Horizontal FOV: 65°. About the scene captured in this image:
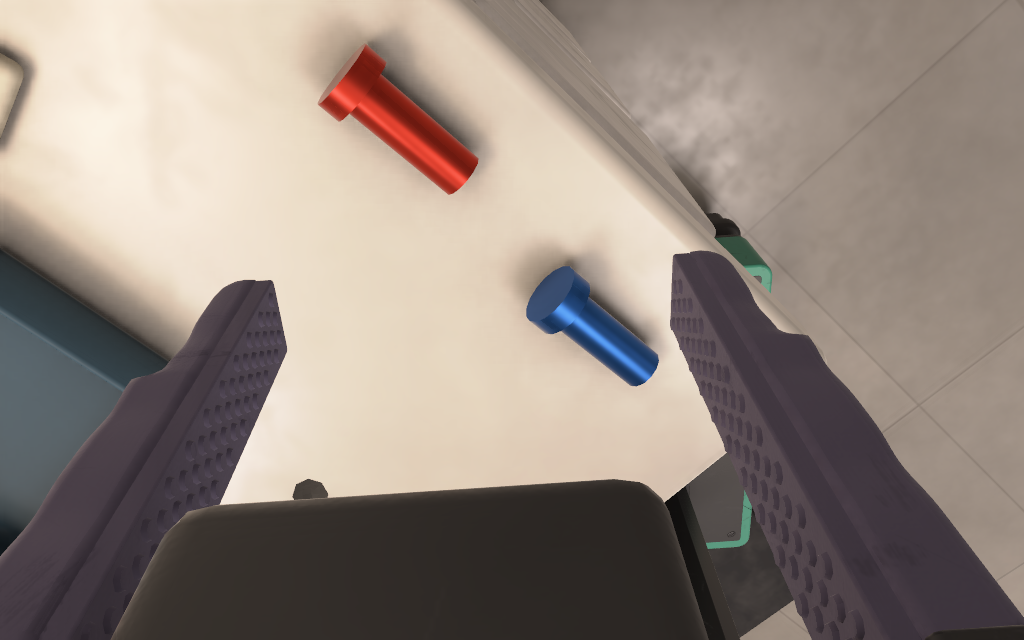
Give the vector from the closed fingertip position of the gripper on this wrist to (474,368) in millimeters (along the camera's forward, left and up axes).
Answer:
(144, 7, -22)

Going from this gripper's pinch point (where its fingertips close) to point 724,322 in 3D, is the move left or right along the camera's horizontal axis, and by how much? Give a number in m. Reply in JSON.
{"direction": "right", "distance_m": 0.043}

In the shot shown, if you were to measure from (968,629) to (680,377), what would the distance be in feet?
0.80

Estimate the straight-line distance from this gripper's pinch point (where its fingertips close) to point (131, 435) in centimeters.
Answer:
7.4

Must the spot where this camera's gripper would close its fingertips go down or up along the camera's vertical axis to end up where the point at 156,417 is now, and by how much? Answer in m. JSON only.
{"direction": "down", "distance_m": 0.018}

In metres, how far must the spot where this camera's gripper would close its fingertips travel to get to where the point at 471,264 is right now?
0.13

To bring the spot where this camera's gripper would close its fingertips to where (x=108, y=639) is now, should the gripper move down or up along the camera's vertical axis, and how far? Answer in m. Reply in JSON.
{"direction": "down", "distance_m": 0.040}

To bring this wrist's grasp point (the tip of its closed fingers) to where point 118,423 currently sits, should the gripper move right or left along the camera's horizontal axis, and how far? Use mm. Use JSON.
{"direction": "left", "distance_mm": 50}

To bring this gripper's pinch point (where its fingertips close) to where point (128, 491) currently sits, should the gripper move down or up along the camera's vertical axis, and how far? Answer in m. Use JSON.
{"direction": "down", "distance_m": 0.026}

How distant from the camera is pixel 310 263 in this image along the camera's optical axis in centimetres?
29.1

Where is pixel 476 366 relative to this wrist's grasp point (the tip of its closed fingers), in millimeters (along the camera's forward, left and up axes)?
(144, 6, -22)

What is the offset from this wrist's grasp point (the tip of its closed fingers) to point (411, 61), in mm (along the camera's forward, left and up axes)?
(92, 25, 80)

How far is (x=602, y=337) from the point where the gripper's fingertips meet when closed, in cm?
12.6

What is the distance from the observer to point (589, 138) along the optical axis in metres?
0.28

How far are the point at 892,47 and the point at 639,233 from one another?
976mm

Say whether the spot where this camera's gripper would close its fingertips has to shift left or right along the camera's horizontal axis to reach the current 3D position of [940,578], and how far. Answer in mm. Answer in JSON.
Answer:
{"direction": "right", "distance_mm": 51}

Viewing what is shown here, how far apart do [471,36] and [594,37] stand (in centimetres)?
86.0

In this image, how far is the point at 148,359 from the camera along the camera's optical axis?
0.29 meters

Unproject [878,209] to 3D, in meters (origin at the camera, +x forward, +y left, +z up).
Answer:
(1.185, -0.538, 0.162)

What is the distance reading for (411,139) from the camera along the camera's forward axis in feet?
0.83
